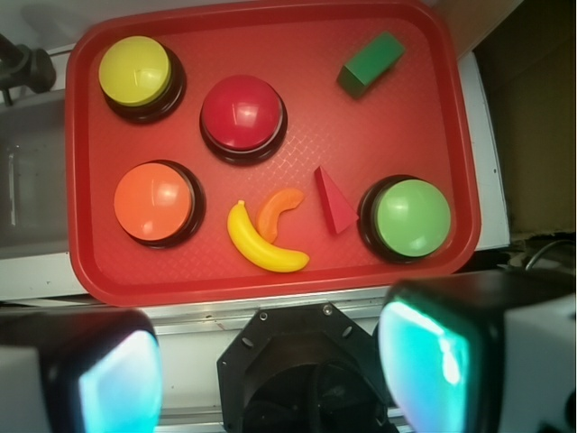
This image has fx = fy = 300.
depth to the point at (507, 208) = 309 mm
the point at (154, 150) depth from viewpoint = 297 mm
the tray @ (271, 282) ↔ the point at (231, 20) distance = 274 mm
